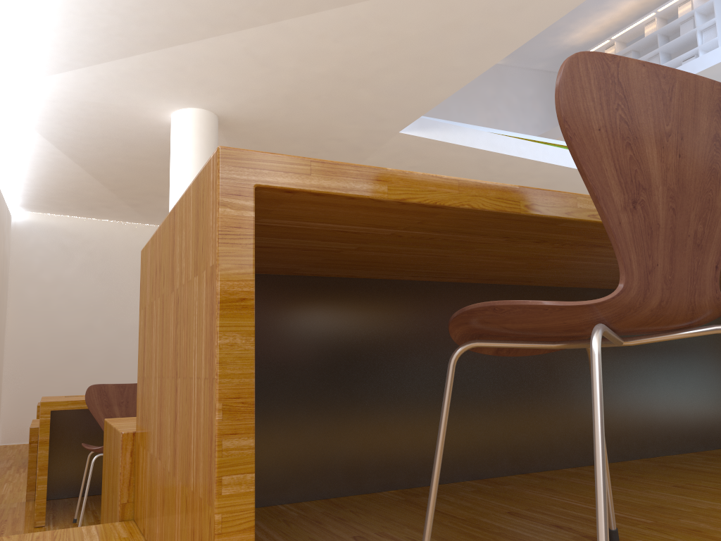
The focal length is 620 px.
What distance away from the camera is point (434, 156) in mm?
7134

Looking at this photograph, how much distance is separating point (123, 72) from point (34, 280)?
197 inches

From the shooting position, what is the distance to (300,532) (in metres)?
1.24

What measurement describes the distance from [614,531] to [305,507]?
0.68 m

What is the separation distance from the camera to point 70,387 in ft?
29.0

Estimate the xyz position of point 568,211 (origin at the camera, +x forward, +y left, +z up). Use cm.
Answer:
(106, -35, 10)

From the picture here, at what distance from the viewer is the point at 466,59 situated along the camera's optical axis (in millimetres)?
5181

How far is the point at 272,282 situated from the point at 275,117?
468cm

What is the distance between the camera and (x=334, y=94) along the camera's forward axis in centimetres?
561

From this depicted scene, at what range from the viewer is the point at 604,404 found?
200cm

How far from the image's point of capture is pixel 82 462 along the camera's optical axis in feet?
12.6

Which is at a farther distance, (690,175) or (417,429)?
(417,429)

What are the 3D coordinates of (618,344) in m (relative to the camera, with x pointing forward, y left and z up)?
(0.85, -0.35, -0.10)

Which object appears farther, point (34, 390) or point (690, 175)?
point (34, 390)

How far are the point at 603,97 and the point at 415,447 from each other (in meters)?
1.16

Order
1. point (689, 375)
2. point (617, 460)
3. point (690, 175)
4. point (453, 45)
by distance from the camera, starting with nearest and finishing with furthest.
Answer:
point (690, 175)
point (617, 460)
point (689, 375)
point (453, 45)

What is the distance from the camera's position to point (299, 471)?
153cm

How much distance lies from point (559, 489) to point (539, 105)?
13312mm

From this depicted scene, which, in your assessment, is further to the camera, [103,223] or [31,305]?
[103,223]

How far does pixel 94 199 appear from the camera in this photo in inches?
327

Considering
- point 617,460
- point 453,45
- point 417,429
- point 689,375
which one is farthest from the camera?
point 453,45

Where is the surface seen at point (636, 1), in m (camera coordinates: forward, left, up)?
(11.29, -4.99, 4.87)

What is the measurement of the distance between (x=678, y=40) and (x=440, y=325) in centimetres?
1101
